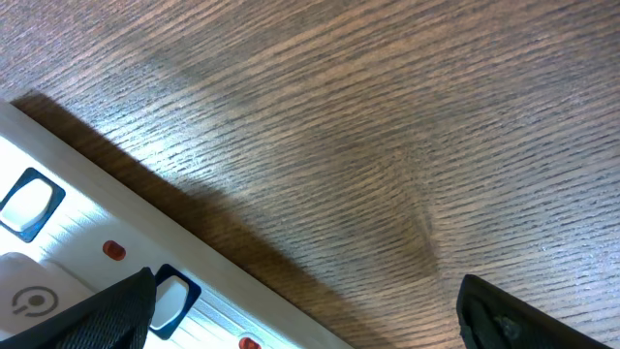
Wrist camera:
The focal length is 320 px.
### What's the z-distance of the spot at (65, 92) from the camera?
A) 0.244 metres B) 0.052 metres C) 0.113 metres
C

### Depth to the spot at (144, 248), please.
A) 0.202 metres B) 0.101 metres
B

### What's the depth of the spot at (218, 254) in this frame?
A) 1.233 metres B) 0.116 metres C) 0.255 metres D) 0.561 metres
B

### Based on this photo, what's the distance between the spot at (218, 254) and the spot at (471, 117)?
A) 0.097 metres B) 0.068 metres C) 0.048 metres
A

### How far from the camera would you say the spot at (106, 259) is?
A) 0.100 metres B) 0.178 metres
A

